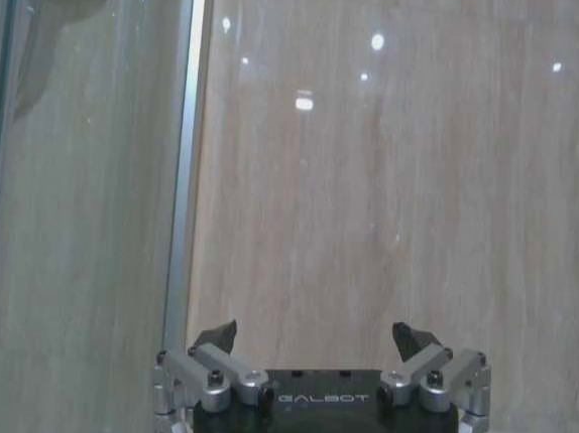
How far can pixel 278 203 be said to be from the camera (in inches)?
25.18

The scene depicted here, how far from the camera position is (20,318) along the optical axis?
62.3cm

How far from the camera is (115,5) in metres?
0.652

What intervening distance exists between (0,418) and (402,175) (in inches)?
31.69

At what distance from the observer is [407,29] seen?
0.673 m

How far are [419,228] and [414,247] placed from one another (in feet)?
0.096

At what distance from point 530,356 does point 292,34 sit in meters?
0.658

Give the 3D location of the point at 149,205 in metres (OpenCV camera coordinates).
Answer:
(-0.247, -0.013, 0.592)

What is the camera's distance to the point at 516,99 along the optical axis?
2.076 feet

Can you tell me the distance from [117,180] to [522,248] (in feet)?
2.488

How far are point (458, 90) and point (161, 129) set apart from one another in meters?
0.570

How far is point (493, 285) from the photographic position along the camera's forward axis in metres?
0.595

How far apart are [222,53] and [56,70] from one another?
12.29 inches

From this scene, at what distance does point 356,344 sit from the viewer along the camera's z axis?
23.64 inches

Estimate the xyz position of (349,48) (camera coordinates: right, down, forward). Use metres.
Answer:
(0.123, -0.256, 0.674)

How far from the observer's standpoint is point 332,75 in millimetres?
667

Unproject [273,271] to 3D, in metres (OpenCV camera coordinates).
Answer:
(-0.029, 0.079, 0.625)

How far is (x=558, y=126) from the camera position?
621 mm
